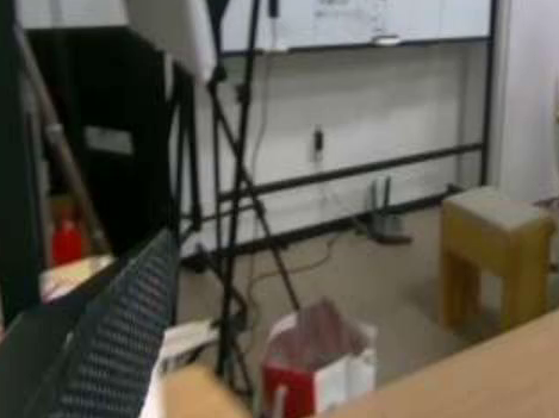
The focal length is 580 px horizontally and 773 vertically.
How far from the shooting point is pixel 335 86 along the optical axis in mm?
2749

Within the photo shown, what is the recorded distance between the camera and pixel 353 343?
1628 millimetres

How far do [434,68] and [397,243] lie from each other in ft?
2.453

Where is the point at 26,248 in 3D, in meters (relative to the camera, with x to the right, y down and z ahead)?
(-0.222, 0.026, 0.556)

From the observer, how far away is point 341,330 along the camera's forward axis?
5.410 ft

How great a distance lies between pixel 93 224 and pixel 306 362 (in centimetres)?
96.2

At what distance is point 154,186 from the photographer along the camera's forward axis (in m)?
2.238

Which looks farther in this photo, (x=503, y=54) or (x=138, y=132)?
(x=503, y=54)

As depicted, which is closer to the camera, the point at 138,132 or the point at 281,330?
the point at 281,330

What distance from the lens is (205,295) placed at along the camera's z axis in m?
2.453

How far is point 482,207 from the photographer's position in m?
2.038

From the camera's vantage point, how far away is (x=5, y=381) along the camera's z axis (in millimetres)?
87

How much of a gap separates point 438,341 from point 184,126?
1104 mm

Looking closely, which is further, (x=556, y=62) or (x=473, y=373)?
(x=556, y=62)

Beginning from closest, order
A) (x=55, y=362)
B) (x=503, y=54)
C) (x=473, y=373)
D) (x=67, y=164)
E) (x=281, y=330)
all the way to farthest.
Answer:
1. (x=55, y=362)
2. (x=473, y=373)
3. (x=281, y=330)
4. (x=67, y=164)
5. (x=503, y=54)

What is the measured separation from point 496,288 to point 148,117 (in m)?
1.514

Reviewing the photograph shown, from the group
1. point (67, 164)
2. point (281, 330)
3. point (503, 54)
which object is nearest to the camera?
point (281, 330)

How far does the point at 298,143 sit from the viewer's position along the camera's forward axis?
2.745m

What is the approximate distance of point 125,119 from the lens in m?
2.229

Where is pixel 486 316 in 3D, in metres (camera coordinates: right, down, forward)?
(0.842, 0.328, 2.270)

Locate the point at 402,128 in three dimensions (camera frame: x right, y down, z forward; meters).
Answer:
(0.653, -0.321, 3.000)

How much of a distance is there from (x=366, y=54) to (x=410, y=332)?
1.090 meters

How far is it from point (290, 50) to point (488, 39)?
1169mm
